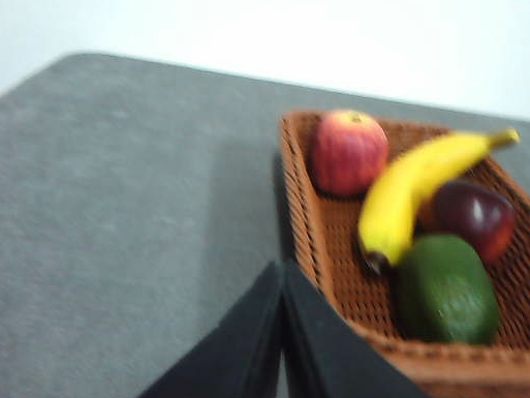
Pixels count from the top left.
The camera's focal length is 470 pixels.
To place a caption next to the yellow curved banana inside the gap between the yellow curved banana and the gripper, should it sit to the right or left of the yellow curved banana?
left
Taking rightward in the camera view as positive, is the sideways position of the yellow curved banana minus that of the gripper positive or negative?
positive
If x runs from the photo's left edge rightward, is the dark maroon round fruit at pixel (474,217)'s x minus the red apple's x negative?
no
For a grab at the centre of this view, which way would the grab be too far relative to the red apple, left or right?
left
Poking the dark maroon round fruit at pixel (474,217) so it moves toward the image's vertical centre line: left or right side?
right
